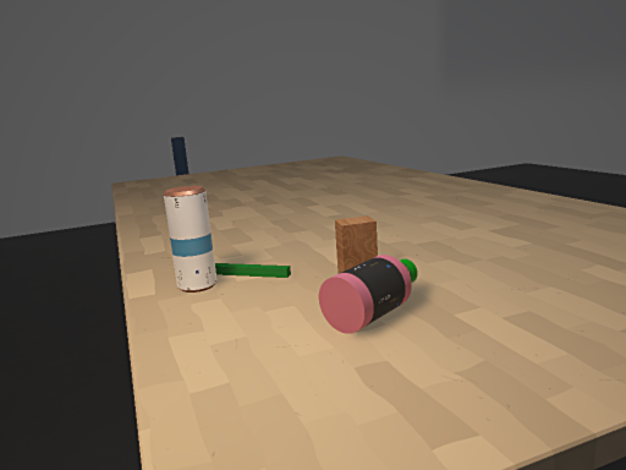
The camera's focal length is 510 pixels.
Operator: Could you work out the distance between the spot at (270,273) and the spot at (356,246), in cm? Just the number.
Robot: 13.3
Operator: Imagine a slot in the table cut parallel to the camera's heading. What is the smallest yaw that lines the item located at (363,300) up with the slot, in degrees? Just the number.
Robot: 44
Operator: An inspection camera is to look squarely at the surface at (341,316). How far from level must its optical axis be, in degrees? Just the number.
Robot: 0
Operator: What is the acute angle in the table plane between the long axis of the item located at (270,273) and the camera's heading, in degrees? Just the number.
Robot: 71
